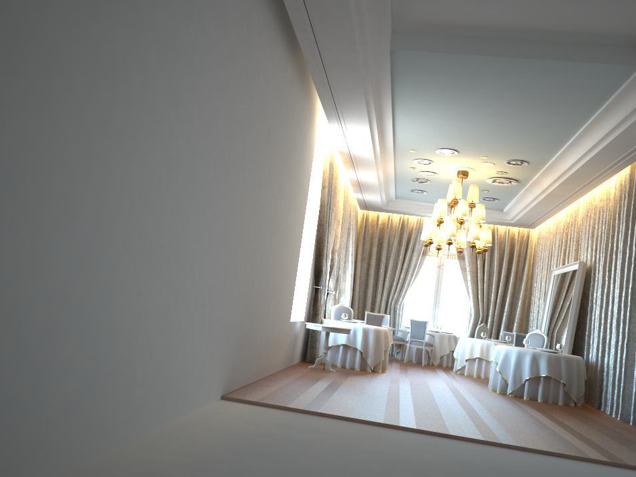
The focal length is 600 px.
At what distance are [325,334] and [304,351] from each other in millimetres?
586

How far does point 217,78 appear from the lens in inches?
197

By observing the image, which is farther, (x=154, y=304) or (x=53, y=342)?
(x=154, y=304)

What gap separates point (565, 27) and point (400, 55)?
6.28ft

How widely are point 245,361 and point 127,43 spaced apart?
14.8ft

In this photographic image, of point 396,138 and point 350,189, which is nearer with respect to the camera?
point 396,138

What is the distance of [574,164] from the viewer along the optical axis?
10453mm

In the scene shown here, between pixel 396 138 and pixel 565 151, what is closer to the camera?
pixel 565 151

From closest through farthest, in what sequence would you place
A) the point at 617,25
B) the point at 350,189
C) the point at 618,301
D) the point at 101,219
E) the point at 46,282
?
the point at 46,282
the point at 101,219
the point at 617,25
the point at 618,301
the point at 350,189

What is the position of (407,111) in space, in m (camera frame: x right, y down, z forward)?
(1.43, -2.02, 9.51)

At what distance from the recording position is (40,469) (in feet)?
10.2

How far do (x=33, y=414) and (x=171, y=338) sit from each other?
5.68 feet

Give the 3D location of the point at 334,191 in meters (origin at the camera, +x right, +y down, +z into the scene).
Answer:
(0.34, -0.95, 12.11)

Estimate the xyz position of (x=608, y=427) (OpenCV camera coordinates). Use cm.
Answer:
(392, 255, 812)

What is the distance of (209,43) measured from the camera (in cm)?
472

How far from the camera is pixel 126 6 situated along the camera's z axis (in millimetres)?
3387

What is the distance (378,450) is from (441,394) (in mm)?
4484

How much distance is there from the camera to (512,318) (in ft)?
55.4

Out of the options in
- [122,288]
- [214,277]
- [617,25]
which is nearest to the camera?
[122,288]

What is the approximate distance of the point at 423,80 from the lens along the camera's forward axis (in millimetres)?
8179

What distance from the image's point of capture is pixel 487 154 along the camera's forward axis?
36.8ft

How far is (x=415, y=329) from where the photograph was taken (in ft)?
48.5

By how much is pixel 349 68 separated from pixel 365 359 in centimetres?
586
